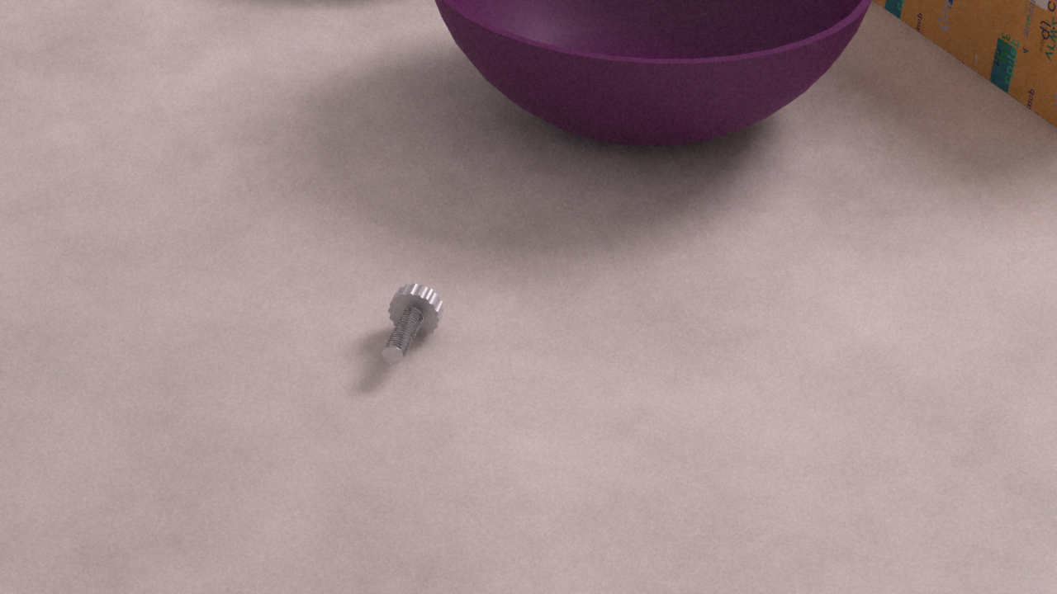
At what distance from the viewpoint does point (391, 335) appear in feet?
1.408

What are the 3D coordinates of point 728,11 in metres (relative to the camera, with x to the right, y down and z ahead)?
(0.072, -0.103, 0.585)

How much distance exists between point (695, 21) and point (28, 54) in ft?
0.791

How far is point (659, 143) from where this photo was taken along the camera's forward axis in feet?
1.694

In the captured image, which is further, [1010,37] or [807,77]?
[1010,37]

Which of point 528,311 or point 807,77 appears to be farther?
point 807,77

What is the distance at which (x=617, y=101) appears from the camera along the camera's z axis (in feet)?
1.597

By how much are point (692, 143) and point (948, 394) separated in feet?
0.449

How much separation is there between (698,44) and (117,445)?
0.906 feet

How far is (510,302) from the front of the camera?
0.458 m

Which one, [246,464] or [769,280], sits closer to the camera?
[246,464]

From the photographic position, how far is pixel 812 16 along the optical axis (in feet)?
1.832

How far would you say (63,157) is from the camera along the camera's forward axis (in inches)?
20.52

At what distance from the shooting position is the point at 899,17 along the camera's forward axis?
2.028 ft

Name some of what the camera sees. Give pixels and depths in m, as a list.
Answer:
- bolt (411, 318): 0.434 m

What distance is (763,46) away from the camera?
571 millimetres

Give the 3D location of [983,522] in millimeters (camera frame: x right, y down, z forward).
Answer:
(108, 54, 385)

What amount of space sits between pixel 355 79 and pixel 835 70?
17.2 cm
